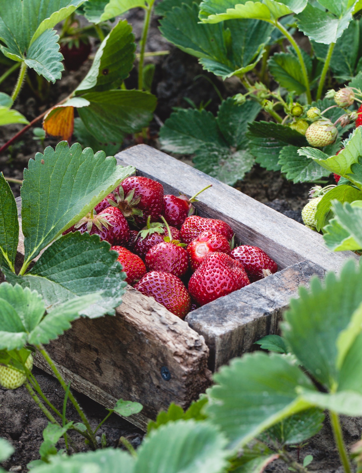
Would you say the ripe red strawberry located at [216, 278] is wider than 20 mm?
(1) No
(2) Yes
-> 2
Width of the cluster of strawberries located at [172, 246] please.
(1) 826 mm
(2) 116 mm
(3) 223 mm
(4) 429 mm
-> 2
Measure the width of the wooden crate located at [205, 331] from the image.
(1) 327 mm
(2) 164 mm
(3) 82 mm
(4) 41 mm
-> 2
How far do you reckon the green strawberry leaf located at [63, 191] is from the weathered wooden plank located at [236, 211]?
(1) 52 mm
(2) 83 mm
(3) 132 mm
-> 3
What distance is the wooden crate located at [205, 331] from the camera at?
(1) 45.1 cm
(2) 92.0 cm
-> 1
